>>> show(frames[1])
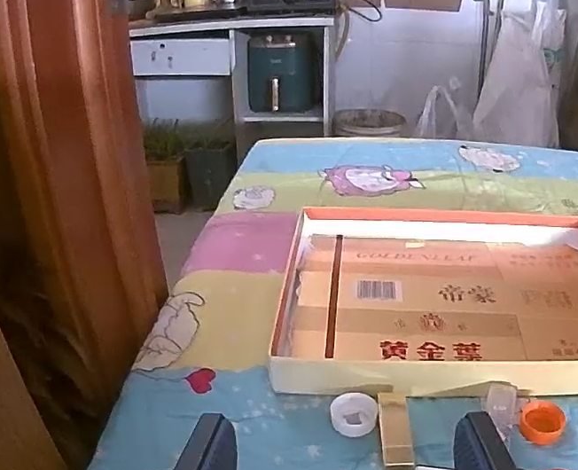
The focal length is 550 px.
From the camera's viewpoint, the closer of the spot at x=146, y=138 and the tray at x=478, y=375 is the tray at x=478, y=375.
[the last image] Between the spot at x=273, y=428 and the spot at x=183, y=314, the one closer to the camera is the spot at x=273, y=428.
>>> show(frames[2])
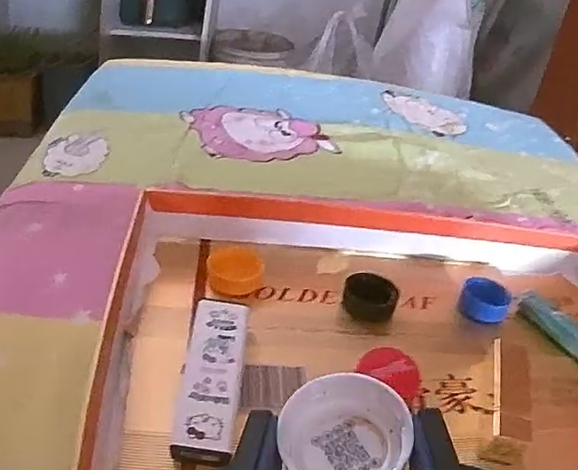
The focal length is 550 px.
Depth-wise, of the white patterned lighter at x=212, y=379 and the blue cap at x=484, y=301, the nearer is the white patterned lighter.
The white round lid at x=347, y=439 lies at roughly 11.3 centimeters from the camera.
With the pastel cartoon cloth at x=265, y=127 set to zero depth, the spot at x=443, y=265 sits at -13.6 centimeters.
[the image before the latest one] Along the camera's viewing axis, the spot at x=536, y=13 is 139.6 centimeters out.
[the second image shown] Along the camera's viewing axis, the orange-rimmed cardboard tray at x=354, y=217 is 31.7 centimeters out.
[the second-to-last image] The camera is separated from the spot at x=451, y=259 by 50.0 centimeters.
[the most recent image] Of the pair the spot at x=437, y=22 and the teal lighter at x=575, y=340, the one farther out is the spot at x=437, y=22.
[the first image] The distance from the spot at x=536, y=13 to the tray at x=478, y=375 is 143.3 centimeters.
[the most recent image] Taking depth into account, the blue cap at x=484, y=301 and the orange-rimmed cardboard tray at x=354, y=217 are 9.1 centimeters apart.
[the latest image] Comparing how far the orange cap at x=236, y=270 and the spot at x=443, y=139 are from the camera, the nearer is the orange cap at x=236, y=270.
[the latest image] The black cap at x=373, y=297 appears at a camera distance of 29.2 centimeters.
